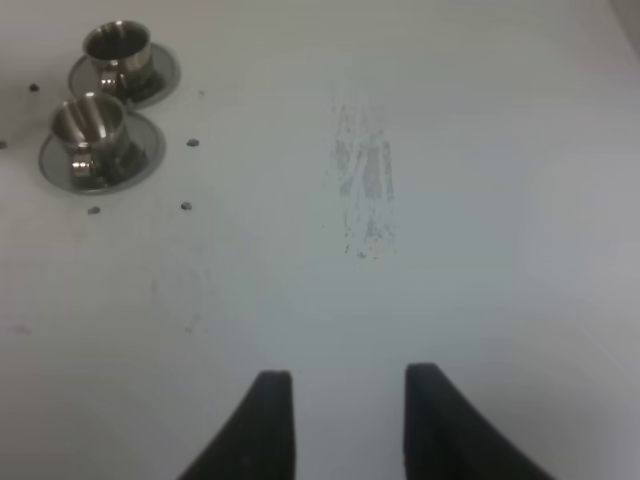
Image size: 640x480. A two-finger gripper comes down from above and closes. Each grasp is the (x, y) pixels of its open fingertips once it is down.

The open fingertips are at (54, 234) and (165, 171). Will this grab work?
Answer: No

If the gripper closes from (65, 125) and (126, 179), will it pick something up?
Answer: Yes

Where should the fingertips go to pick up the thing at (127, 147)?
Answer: [[34, 161], [151, 132]]

